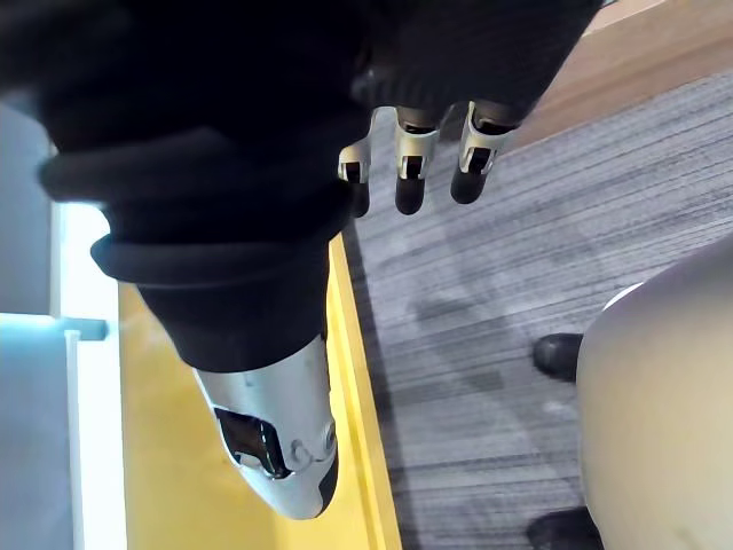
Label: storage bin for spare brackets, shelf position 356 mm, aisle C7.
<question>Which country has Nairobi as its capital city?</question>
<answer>Nairobi is the capital city of Kenya.</answer>
<question>What's farther from the viewpoint: the grey floor at (503,299) or the point at (363,309)?</question>
<answer>point at (363,309)</answer>
<question>Give me the depth of the point at (607,77). Give it in inches.</question>
<answer>19.7</answer>
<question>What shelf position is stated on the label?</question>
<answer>The stated shelf position is 356 mm.</answer>
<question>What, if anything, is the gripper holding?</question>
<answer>Nothing visible.</answer>
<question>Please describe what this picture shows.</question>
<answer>A black and silver robotic hand is seen close up above a grey streaked floor, with a yellow surface on the left and a pale rounded object at the right edge.</answer>
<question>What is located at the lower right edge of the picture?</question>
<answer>It is a large, smooth, pale beige object with a rounded shape.</answer>
